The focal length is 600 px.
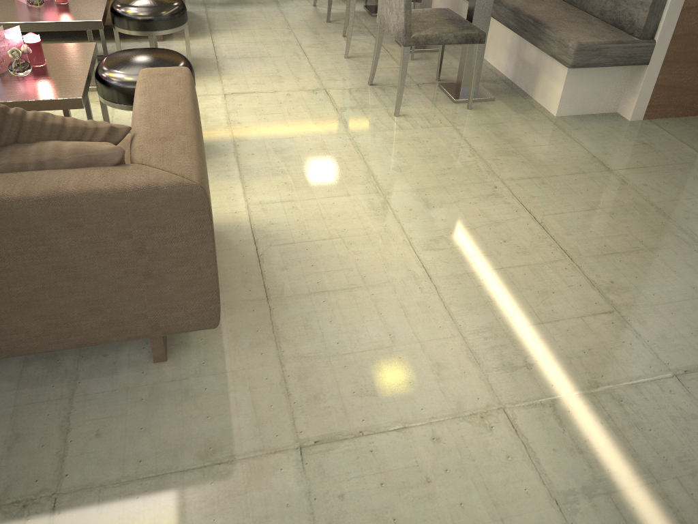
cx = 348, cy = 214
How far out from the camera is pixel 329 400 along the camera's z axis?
5.59ft

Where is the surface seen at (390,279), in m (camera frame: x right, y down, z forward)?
(0.15, 0.23, 2.16)

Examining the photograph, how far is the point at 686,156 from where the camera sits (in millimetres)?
3078

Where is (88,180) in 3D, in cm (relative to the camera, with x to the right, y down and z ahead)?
(-62, -8, 143)

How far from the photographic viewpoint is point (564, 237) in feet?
7.97

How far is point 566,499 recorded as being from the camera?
1.49m

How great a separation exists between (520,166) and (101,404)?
2.10 metres

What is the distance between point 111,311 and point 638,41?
2.88 m

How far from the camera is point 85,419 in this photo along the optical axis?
5.29ft

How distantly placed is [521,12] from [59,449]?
317cm

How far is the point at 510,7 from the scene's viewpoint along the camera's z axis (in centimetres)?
361

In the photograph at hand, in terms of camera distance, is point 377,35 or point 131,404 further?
point 377,35

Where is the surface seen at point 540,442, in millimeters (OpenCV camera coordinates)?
(518, 614, 1625)

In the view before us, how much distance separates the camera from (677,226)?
2.54 metres

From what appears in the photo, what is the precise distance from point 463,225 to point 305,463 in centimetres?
124

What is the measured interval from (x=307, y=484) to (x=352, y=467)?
12 cm

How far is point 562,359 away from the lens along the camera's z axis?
1878 millimetres

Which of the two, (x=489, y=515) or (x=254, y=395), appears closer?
(x=489, y=515)

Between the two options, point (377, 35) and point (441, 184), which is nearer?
point (441, 184)

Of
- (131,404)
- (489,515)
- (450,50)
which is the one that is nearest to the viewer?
(489,515)

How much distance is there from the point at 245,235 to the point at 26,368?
87cm

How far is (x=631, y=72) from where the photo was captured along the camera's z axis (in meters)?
3.36

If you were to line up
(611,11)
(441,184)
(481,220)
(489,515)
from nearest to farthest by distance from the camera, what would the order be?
(489,515)
(481,220)
(441,184)
(611,11)
